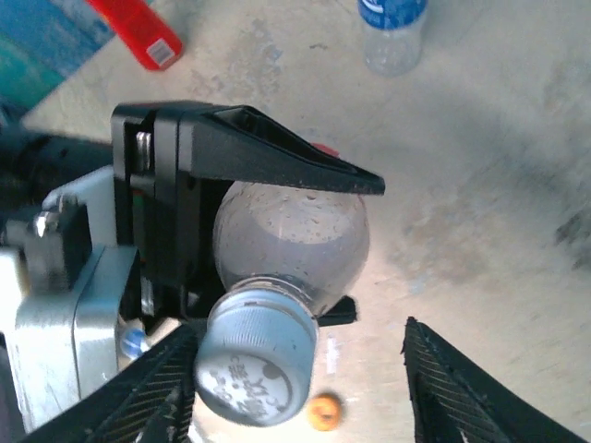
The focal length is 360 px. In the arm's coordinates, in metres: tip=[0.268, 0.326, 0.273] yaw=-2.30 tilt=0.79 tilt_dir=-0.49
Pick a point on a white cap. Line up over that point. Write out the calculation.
White cap: at (258, 358)
Going straight down, the gripper lands at: (301, 342)
Offset right in the image ~ -0.008 m
Offset up in the image ~ -0.003 m
Image right, in the arm's axes = (cos(yaw), sin(yaw)) = (cos(-2.30), sin(-2.30)) = (-0.666, -0.746)
Image up, in the arm's axes = (-sin(yaw), cos(yaw)) = (0.746, -0.666)
Move = offset right * image right + offset up * image up = -0.008 * (-0.666, -0.746) + (-0.003) * (0.746, -0.666) = (0.003, 0.008) m
Goal = tip + move = (0.268, 0.326) + (0.003, 0.008) = (0.271, 0.334) m
Distance to move = sqrt(0.003**2 + 0.008**2) = 0.009 m
Lined up already (within 0.02 m)? 0.009 < 0.02, so yes
